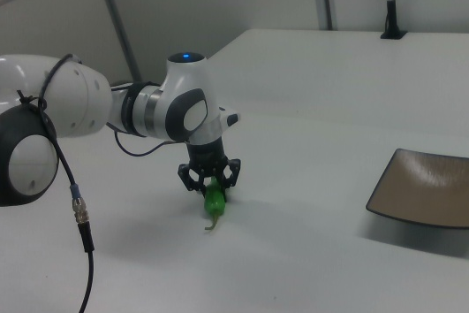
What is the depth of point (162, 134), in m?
0.96
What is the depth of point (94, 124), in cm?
75.9
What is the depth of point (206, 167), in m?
1.15
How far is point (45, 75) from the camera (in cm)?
67.7
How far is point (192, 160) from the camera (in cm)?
111.9
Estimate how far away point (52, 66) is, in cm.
69.6
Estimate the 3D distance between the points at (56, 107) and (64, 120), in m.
0.03
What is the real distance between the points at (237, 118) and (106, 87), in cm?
39.5
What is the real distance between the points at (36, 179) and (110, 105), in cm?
20.8
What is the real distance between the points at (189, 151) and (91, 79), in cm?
38.6
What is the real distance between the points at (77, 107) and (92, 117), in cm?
3.3
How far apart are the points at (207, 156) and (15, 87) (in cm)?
49.3
